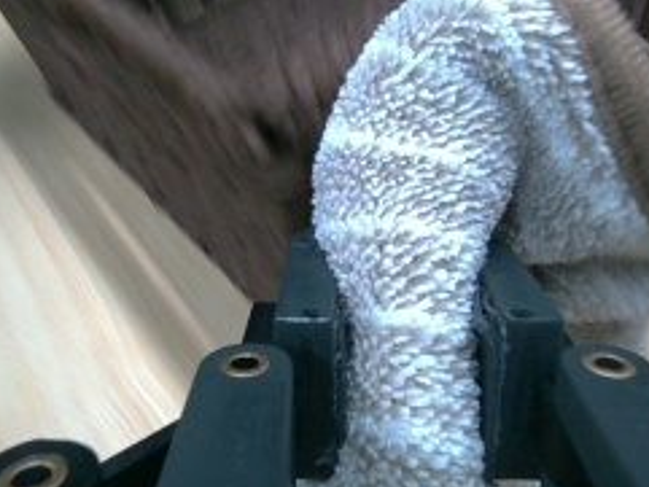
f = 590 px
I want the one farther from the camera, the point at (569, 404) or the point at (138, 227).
The point at (138, 227), it's more distant.
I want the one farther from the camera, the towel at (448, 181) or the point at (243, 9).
The point at (243, 9), it's more distant.
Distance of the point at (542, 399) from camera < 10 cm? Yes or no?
yes
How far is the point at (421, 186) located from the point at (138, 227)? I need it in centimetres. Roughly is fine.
Roughly 20 cm.
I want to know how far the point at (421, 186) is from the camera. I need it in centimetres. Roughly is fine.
It's about 8 cm away.
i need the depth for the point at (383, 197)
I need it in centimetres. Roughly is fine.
Looks like 8 cm.
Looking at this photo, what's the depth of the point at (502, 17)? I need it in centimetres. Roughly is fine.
7 cm or so.
